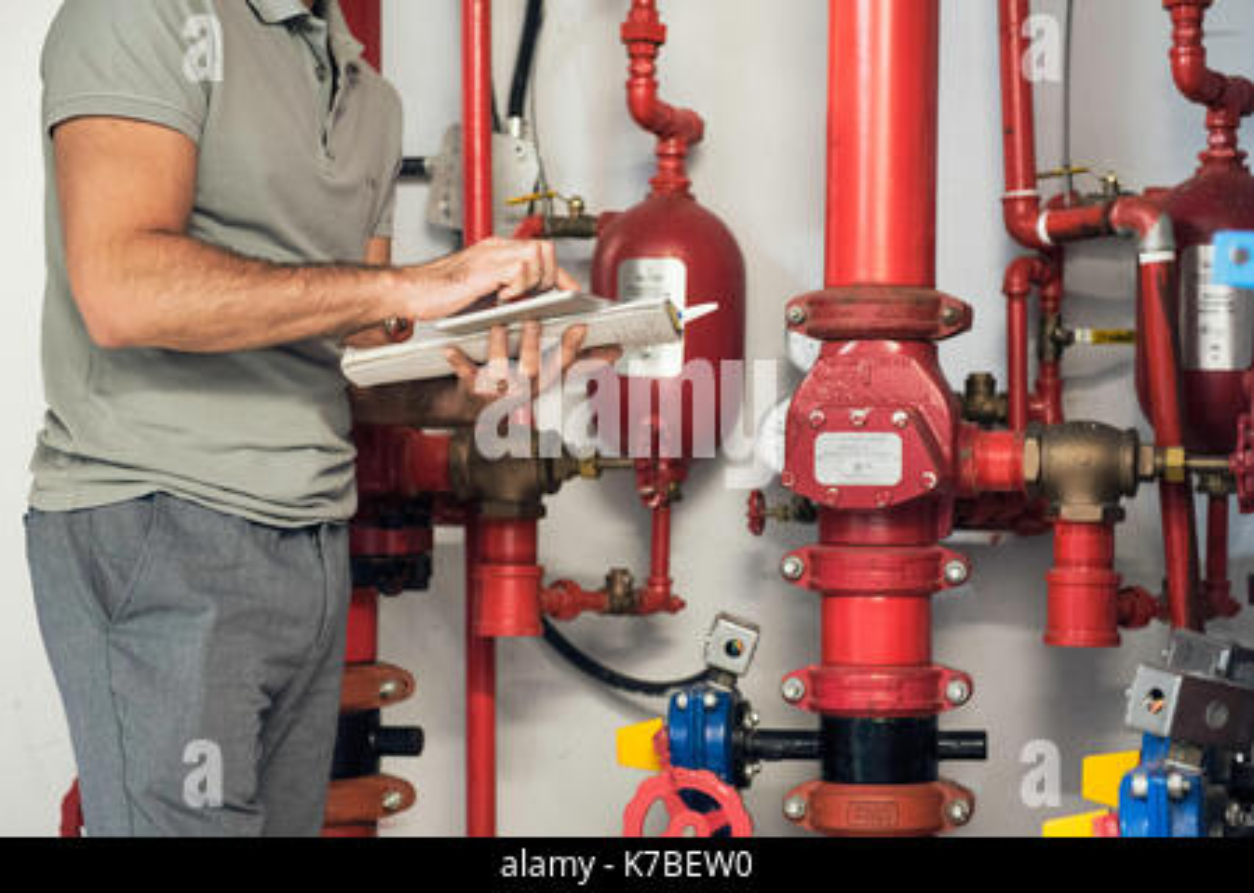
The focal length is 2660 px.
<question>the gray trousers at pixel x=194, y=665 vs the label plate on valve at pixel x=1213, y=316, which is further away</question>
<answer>The label plate on valve</answer>
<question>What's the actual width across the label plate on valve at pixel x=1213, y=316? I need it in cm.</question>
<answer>Around 7.5 cm</answer>
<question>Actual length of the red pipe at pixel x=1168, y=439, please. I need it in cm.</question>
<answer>Around 38.4 cm</answer>
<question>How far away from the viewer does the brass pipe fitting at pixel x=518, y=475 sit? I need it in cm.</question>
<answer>Around 283.2 cm</answer>
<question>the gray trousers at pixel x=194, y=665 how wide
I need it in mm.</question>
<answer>Around 307 mm</answer>
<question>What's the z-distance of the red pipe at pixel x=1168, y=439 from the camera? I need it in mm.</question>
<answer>Around 2740 mm</answer>
